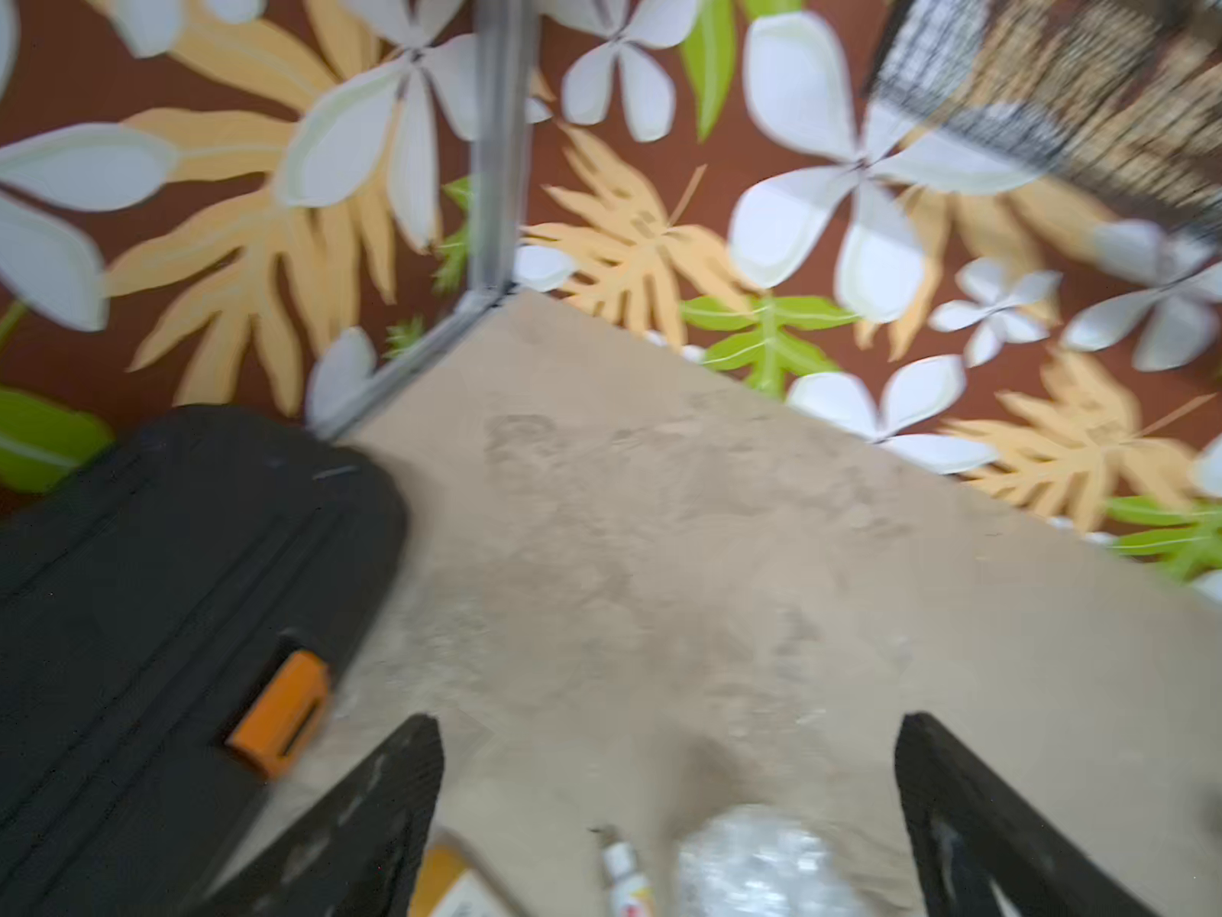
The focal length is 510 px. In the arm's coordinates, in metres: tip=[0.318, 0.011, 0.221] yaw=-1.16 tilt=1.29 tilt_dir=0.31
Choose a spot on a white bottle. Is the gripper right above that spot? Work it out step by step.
White bottle: at (620, 857)
Where the gripper would land: (535, 911)
Gap right in the picture ≈ 0.038 m
Gap up in the picture ≈ 0.019 m
Picture right, in the arm's axes = (cos(yaw), sin(yaw)) = (cos(-1.16), sin(-1.16)) = (0.399, -0.917)
Picture up, in the arm's axes = (-sin(yaw), cos(yaw)) = (0.917, 0.399)
Move = gap right × picture right + gap up × picture up = 0.038 × (0.399, -0.917) + 0.019 × (0.917, 0.399) = (0.033, -0.027) m
New position = tip + move = (0.318, 0.011) + (0.033, -0.027) = (0.351, -0.016) m
Length of the move = √(0.033² + (-0.027)²) = 0.043 m
Lined up (within 0.02 m)? 0.043 ≥ 0.02, so no
